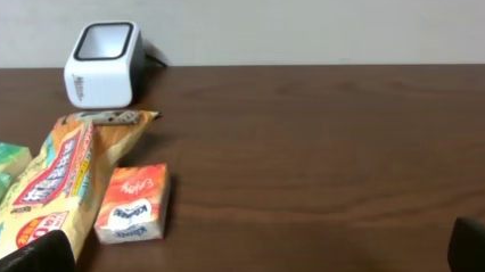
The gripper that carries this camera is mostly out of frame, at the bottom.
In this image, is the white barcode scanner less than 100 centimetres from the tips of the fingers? Yes
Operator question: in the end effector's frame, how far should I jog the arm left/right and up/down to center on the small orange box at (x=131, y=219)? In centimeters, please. To line the gripper up with the small orange box at (x=131, y=219) in its own frame, it should move 9.6 centimetres to the left and 11.6 centimetres down.
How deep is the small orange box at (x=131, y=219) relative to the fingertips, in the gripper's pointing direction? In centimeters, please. Around 16.0 centimetres forward.
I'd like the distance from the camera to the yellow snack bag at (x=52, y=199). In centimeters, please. It's 29.8 centimetres away.
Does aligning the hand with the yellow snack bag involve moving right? No
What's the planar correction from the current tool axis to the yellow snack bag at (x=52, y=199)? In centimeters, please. You'd move 16.3 centimetres to the left and 10.8 centimetres down.
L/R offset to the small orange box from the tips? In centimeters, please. Maybe 9.6 centimetres to the left.
